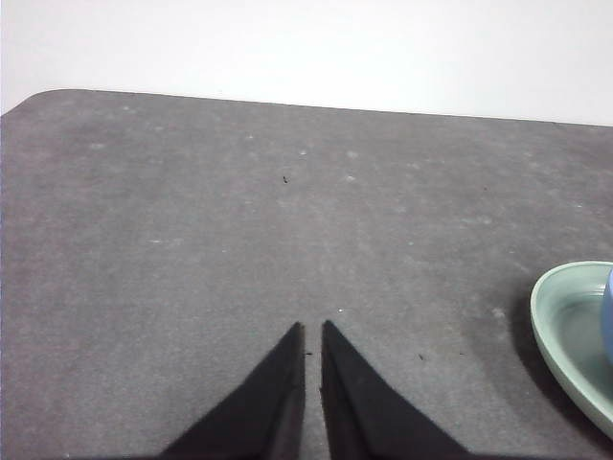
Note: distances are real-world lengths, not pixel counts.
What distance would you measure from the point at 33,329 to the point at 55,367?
3.7 centimetres

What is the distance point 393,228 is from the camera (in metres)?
0.41

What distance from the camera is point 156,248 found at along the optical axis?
34.5 centimetres

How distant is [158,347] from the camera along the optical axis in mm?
264

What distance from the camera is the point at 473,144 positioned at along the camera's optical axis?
2.097ft

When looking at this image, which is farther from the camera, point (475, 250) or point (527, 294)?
point (475, 250)

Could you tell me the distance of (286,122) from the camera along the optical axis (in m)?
0.63

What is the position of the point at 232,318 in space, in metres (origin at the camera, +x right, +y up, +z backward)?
(-0.054, -0.059, -0.290)

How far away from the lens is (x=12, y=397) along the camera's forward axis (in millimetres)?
226

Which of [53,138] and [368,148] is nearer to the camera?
[53,138]

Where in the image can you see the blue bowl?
[609,316]

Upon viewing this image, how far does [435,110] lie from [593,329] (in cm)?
50.8

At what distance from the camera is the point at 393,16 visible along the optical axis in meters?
0.65

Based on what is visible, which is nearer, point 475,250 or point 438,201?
point 475,250

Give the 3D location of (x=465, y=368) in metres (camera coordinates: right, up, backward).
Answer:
(0.096, -0.087, -0.275)

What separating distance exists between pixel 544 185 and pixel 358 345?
0.38 metres

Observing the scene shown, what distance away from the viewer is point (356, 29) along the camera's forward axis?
2.153 ft

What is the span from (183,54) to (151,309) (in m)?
0.48
